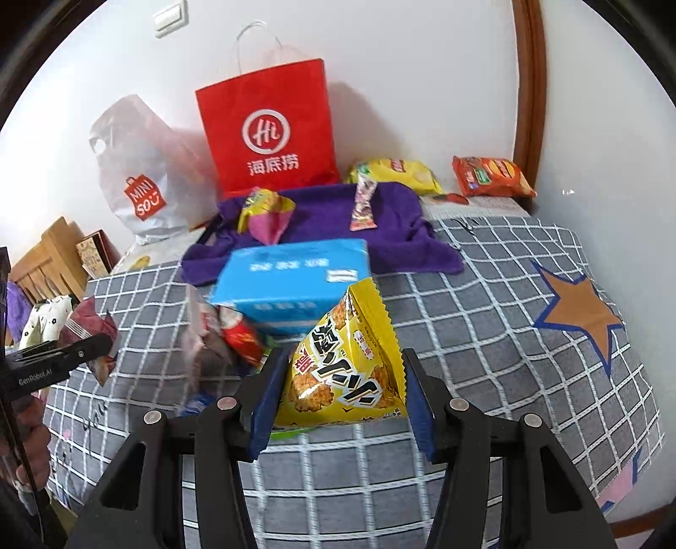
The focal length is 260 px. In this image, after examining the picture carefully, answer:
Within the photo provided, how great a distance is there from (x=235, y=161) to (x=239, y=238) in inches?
5.98

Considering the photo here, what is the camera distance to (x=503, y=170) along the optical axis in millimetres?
453

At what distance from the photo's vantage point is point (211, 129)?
1.154 ft

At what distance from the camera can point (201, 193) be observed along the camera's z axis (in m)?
0.43

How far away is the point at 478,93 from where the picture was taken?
39.1 centimetres

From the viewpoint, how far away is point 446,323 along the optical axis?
250 millimetres

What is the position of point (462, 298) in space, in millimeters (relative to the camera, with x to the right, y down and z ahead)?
(132, 13, 270)

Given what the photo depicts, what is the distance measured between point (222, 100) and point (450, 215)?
0.44 metres

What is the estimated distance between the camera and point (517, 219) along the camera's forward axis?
371 mm

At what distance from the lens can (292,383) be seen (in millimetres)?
97

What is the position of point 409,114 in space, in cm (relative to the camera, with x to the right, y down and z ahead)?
(13.6, -35.9, 44.1)

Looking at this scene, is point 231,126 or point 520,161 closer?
point 231,126

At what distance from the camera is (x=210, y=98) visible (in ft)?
1.01

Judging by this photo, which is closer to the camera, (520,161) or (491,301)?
(491,301)

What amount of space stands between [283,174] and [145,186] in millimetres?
279

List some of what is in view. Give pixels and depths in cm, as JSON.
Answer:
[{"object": "yellow snack bag", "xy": [347, 368], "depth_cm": 9.2}]

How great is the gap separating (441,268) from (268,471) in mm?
282

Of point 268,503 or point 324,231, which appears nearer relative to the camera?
point 268,503
